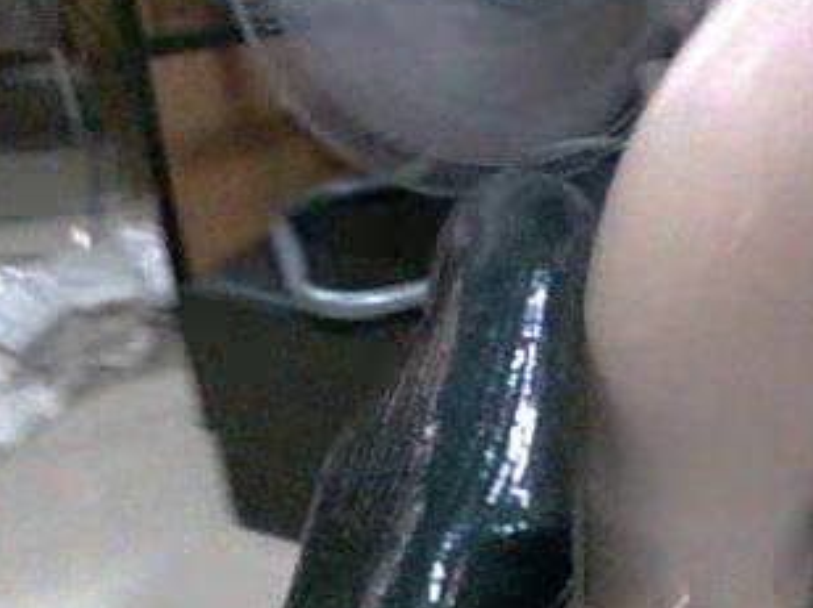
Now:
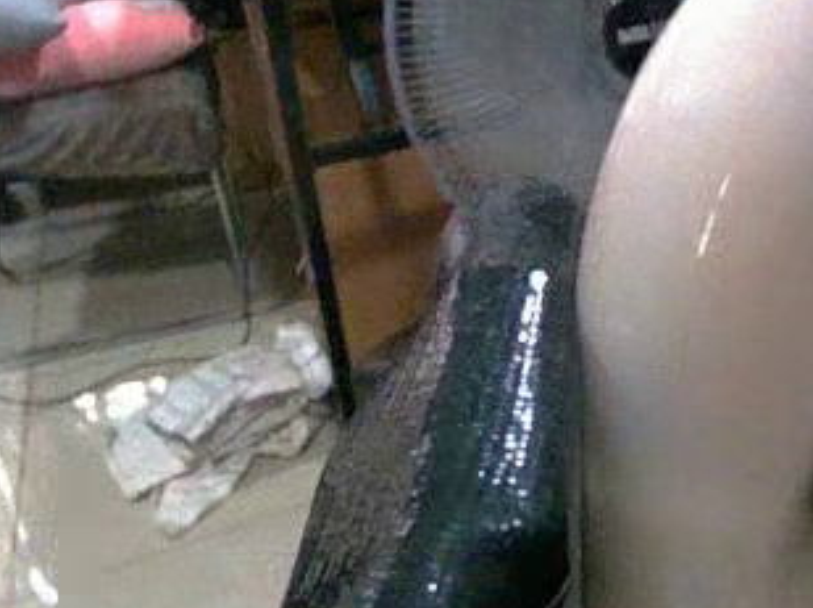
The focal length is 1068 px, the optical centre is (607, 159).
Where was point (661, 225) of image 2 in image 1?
moved
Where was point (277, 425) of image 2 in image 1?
[116, 335]
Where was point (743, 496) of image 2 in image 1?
moved
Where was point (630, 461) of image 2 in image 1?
moved
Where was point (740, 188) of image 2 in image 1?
moved
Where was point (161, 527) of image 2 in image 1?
out of view
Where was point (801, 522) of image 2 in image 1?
on the gripper
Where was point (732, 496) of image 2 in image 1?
moved
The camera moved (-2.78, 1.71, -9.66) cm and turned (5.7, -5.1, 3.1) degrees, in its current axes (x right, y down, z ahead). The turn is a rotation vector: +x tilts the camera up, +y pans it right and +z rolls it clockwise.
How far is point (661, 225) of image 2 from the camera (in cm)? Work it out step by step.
In image 1: it moved, so can't triangulate
Depth ≈ 6.7 cm
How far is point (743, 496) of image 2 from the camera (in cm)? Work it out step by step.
In image 1: it moved, so can't triangulate
Depth ≈ 7.0 cm
